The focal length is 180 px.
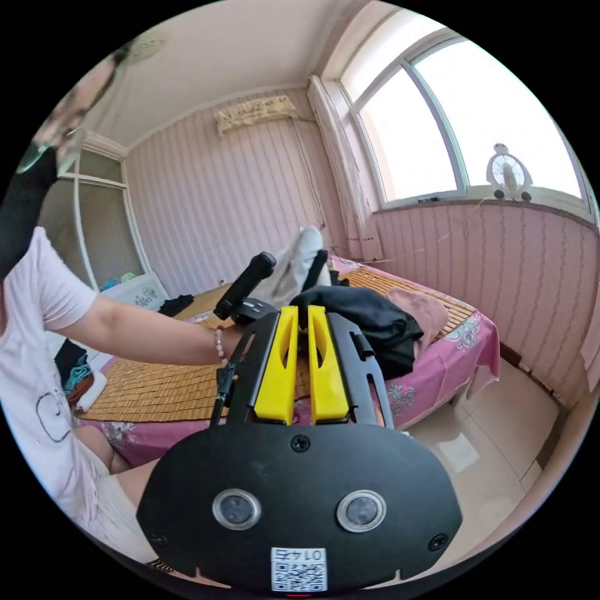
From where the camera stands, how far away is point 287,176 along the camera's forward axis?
71.92 inches

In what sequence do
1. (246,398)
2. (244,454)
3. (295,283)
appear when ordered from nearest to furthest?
(244,454) < (246,398) < (295,283)

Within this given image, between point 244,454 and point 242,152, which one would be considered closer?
point 244,454

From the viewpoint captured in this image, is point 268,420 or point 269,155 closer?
point 268,420

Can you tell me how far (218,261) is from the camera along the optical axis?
2026 millimetres

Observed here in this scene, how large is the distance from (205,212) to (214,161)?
2.198 ft

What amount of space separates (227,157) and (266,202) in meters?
0.797

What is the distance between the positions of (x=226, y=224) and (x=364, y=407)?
229.3 centimetres

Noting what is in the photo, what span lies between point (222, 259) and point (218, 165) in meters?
1.196

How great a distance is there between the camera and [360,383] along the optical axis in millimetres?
68

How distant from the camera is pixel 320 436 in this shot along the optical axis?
4.6cm

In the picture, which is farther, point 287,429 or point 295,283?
point 295,283

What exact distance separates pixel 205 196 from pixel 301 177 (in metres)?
1.199

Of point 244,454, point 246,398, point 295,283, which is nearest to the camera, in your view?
point 244,454

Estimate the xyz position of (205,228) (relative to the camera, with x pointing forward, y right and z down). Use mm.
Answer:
(1846, -1156, -953)

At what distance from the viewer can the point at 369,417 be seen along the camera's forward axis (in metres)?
0.055

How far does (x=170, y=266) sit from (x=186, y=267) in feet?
0.809

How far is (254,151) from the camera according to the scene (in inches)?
63.76

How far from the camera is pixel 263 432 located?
47mm

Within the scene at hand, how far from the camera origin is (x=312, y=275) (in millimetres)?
500

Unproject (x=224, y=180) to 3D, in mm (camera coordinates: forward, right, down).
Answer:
(1683, -921, -1506)

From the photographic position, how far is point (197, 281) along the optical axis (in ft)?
6.736

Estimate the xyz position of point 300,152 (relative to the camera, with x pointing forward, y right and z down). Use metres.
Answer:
(1.723, -0.007, -1.947)
